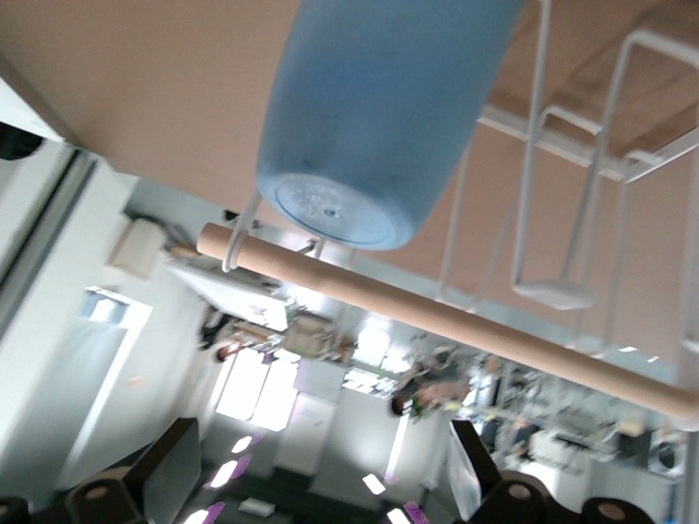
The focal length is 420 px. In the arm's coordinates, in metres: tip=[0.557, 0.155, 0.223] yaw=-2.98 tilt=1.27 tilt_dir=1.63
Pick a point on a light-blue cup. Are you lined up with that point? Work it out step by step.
Light-blue cup: at (384, 81)
Where the gripper would land if it went straight down: (366, 296)
Error right in the image: about -0.011 m, after correcting for the viewing angle (in raw pixels, the point is right of the landing spot)
Error up in the image: about 0.067 m
Image right, in the arm's axes = (cos(yaw), sin(yaw)) = (cos(-2.98), sin(-2.98)) = (-0.987, -0.161)
Image up, in the arm's axes = (-sin(yaw), cos(yaw)) = (0.161, -0.987)
Move = error right * image right + error up * image up = -0.011 * (-0.987, -0.161) + 0.067 * (0.161, -0.987) = (0.022, -0.064) m
Goal = tip + move = (0.557, 0.155) + (0.022, -0.064) = (0.579, 0.091) m
Distance to move = sqrt(0.022^2 + (-0.064)^2) = 0.068 m
Lined up (within 0.02 m)? 0.068 >= 0.02, so no
